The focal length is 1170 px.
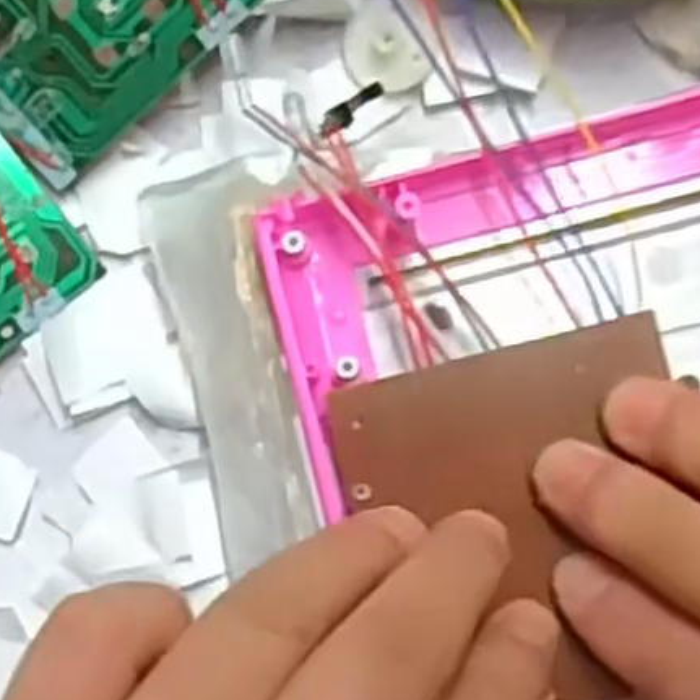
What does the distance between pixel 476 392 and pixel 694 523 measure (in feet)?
0.174

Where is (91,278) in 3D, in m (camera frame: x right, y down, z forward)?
(-0.063, -0.017, 0.282)

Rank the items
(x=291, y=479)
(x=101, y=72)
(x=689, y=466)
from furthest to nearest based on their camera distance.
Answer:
(x=101, y=72) → (x=291, y=479) → (x=689, y=466)

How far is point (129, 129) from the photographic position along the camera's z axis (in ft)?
0.944

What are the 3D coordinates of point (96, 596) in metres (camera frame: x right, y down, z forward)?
(-0.043, 0.042, 0.192)

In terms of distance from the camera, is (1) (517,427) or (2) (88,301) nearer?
(1) (517,427)

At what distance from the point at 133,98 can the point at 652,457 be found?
0.471 ft

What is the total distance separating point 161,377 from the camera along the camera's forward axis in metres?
0.276

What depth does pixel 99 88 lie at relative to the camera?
10.85 inches

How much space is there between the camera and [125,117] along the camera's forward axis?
0.918 feet

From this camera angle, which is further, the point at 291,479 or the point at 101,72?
the point at 101,72

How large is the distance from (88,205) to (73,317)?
2.9 cm

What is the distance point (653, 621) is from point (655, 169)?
96mm

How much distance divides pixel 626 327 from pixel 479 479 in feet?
0.137

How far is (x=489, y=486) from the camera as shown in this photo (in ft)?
0.785

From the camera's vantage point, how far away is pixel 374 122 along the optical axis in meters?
0.289

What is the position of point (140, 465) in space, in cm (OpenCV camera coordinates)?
(-5.0, 2.7, 27.2)

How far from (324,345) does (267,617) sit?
0.241 feet

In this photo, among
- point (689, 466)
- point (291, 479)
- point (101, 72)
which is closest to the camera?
point (689, 466)

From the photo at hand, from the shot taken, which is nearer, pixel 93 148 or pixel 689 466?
pixel 689 466

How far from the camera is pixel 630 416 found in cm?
23.3

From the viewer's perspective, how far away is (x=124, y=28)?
10.73 inches

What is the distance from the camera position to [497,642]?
0.223 meters
